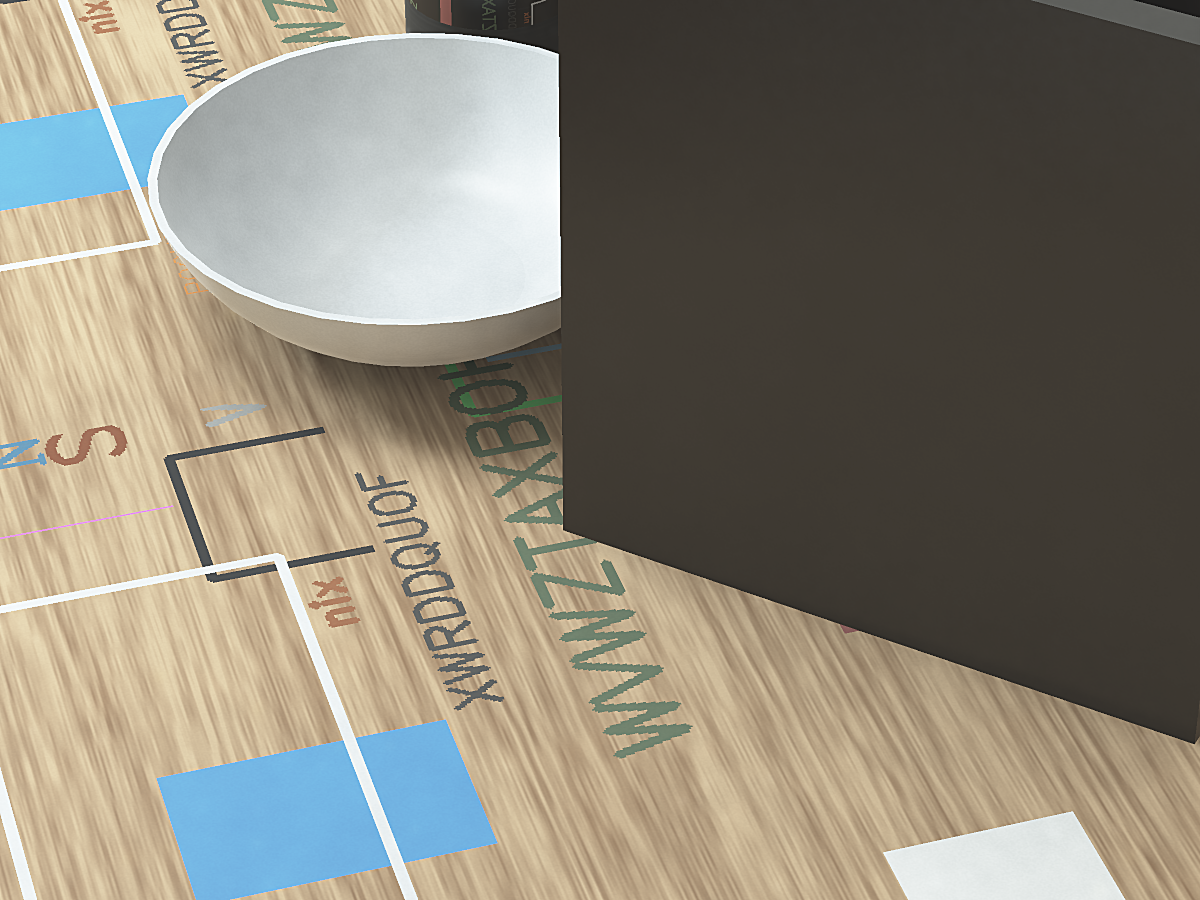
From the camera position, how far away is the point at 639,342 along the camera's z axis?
1112 mm

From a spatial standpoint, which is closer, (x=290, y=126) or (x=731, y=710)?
(x=731, y=710)

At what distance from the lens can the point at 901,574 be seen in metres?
1.111

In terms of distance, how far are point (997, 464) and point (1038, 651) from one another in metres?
0.062

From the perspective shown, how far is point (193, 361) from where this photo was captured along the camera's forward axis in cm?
123.7

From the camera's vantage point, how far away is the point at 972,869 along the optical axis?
3.452ft

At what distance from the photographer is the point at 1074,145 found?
100.1 cm

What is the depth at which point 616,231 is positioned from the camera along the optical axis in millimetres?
1093

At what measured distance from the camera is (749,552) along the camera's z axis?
113.6 centimetres

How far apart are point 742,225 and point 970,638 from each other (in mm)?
138

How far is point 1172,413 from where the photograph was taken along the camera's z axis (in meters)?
1.033

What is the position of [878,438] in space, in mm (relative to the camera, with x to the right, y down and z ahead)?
(77, -3, 1088)

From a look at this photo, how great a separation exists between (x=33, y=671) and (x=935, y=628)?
0.256 m

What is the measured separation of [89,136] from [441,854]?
0.379 metres

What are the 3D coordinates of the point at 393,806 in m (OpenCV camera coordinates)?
(-0.056, 0.097, 1.072)

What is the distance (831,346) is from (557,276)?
0.669 ft

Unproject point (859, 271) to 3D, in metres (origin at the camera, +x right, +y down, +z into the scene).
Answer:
(0.070, -0.048, 1.058)

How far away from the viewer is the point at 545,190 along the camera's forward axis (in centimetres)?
129.1

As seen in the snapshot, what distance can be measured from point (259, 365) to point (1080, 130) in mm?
334

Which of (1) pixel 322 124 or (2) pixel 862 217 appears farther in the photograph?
(1) pixel 322 124

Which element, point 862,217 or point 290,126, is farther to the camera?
point 290,126
